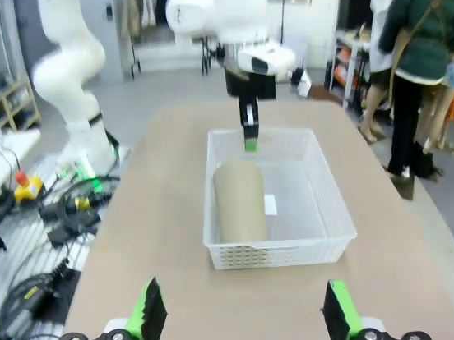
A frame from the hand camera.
Hey, can you tell me if the cup is wider than 0.04m? Write 1 for yes and 0 for no.
Answer: 1
Does the cup need to move down or up in the image so that it reaches the basket at pixel 280,253?
Answer: Down
